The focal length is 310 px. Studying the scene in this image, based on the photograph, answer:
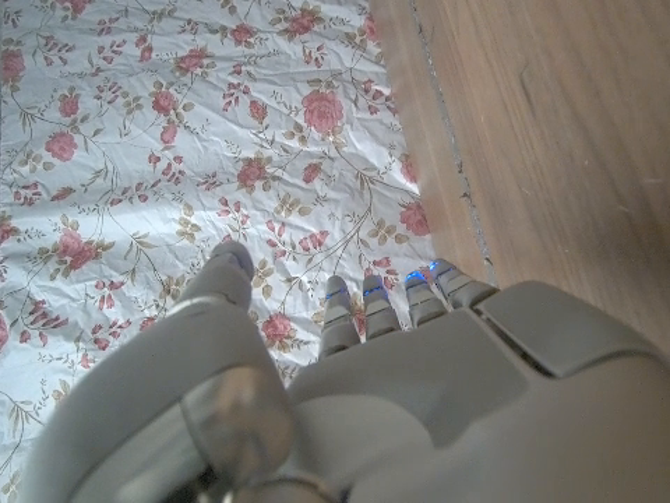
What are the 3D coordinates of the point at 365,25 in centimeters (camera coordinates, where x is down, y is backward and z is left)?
(-41.7, -63.5, -6.5)

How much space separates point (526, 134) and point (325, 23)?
2.073 ft

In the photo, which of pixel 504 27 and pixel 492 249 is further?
pixel 492 249

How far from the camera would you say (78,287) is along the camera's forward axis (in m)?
0.63

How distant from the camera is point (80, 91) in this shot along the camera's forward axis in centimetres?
74.1

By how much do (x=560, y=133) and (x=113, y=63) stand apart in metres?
0.89

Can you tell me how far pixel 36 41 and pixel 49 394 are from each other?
70.7 cm

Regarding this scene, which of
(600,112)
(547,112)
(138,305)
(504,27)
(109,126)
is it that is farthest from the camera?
(109,126)

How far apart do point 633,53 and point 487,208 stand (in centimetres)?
15.4

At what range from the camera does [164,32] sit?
0.73 m

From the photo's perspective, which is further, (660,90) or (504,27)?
(504,27)

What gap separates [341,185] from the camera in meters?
0.58

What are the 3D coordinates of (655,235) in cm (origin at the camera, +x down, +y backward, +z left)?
(-0.5, -9.2, -10.7)

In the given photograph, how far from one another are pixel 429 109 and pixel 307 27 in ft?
1.47

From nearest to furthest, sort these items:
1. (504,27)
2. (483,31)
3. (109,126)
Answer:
(504,27), (483,31), (109,126)

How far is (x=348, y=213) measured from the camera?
22.16 inches

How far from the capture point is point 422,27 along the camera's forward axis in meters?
0.30

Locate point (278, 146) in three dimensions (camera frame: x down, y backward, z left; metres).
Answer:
(-0.189, -0.634, 0.105)

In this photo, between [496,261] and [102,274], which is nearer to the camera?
[496,261]

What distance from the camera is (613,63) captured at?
0.10m

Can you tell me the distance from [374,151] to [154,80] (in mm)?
485

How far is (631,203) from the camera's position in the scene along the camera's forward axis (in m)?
0.10

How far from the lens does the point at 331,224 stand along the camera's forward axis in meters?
0.56
